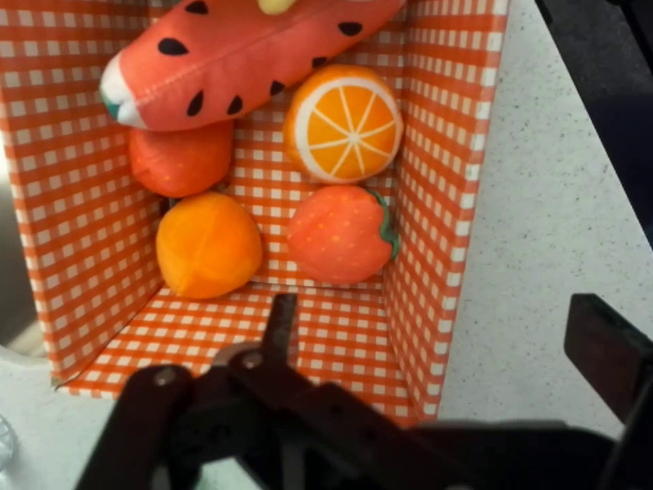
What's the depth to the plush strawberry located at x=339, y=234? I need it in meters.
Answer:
about 0.241 m
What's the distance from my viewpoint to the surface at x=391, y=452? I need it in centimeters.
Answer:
about 8.0 cm
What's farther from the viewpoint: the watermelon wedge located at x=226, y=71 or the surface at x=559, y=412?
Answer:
the surface at x=559, y=412
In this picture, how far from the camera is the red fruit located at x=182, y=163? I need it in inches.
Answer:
about 9.6 in
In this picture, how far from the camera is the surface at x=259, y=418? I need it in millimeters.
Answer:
about 111 mm
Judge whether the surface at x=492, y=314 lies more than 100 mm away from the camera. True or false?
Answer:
true
